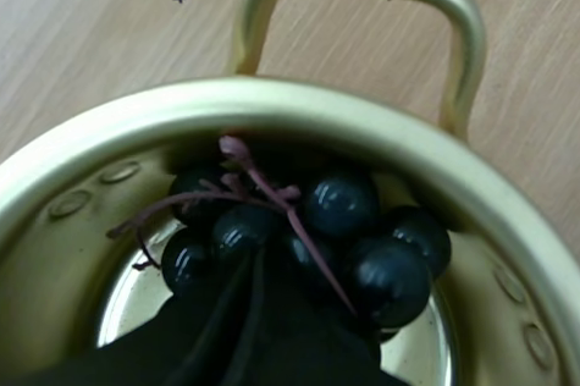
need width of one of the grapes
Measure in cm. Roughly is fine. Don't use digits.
two centimetres
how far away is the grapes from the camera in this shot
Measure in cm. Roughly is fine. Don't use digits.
eleven centimetres
